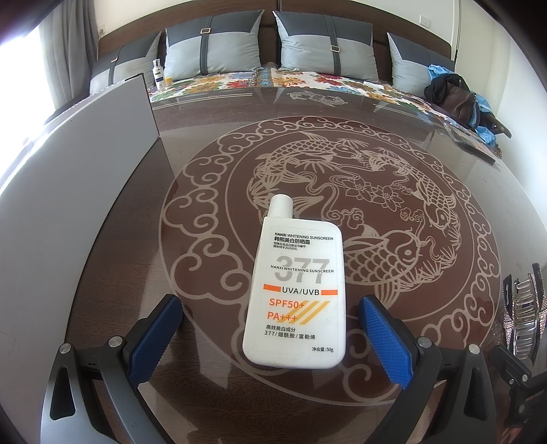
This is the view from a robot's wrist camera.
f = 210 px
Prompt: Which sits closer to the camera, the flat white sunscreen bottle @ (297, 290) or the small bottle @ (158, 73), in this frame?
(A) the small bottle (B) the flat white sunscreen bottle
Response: (B) the flat white sunscreen bottle

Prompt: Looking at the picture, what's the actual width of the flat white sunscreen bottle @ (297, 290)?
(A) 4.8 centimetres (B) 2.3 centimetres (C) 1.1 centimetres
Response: (A) 4.8 centimetres

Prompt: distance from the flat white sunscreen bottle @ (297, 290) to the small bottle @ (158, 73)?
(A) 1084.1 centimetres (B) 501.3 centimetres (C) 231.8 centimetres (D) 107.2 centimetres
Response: (D) 107.2 centimetres

